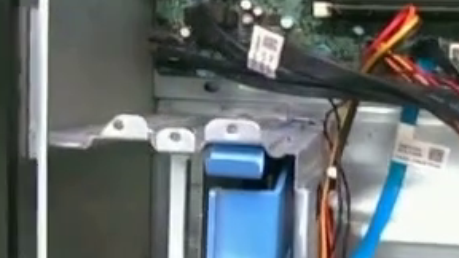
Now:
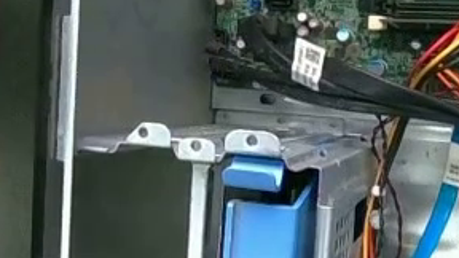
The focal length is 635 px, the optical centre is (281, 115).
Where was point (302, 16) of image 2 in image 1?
[245, 4]
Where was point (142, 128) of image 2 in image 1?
[117, 121]
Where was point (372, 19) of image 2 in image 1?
[317, 6]
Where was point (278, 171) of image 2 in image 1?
[259, 158]
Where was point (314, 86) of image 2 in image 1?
[271, 74]
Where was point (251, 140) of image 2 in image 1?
[231, 129]
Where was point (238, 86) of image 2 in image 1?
[181, 74]
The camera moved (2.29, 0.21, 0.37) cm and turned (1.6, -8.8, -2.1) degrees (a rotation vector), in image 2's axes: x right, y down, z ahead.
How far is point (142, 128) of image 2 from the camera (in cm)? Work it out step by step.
Match in image 1: (117, 121)
Lens distortion: small
Without the rotation = (117, 121) rotated by (-1.6, 8.8, 2.1) degrees = (217, 134)
Parallax in x = 217 - 142 = 75 px
Pixels from centre = 217 - 281 = -64 px
Depth = (focal length * move right - pixels from centre * move ahead) / parallax = (635 * 2.29 - (-64) * 0.37) / 75 = (1454.15 - (-23.68)) / 75 = 1477.83 / 75 = 19.7 cm
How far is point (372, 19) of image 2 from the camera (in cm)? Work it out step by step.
Match in image 1: (317, 6)
Lens distortion: small
Without the rotation = (317, 6) rotated by (-1.6, 8.8, 2.1) degrees = (420, 25)
Parallax in x = 420 - 372 = 48 px
Pixels from centre = 420 - 281 = 139 px
Depth = (focal length * move right - pixels from centre * move ahead) / parallax = (635 * 2.29 - 139 * 0.37) / 48 = (1454.15 - 51.43) / 48 = 1402.72 / 48 = 29.2 cm
